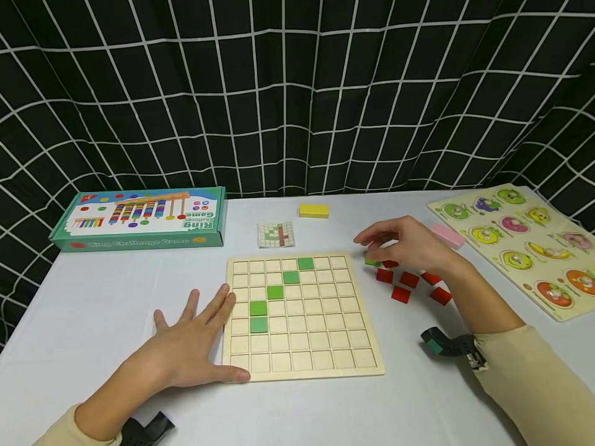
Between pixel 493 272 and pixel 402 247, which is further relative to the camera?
pixel 493 272

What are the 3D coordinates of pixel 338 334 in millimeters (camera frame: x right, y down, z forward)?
(60, 183, 445)

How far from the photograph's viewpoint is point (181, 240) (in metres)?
0.53

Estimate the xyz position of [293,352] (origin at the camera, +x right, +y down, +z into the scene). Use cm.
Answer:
(-0.7, 20.5, 42.2)

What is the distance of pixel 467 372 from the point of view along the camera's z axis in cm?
42.1

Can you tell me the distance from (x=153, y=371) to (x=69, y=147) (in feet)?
1.63

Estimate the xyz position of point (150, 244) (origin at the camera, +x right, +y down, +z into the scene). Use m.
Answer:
(-0.274, 0.045, 0.524)

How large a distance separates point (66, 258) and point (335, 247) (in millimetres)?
505

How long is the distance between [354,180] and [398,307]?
0.31 m

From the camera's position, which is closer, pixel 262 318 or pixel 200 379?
pixel 200 379

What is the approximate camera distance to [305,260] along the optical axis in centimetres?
53.3

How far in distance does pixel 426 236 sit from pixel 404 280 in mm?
119

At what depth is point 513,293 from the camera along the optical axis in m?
0.52

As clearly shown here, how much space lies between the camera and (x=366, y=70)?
0.47m

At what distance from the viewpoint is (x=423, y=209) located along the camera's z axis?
641 mm

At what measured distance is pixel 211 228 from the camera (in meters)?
0.53

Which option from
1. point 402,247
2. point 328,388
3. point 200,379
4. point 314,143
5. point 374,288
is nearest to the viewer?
point 200,379

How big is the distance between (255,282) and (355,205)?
281 mm

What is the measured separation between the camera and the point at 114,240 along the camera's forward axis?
20.23 inches

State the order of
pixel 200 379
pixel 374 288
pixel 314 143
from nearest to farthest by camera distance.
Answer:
pixel 200 379 < pixel 374 288 < pixel 314 143

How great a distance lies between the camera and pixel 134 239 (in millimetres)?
517

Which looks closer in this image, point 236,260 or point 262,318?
point 262,318

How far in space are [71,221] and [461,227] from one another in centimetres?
74.9
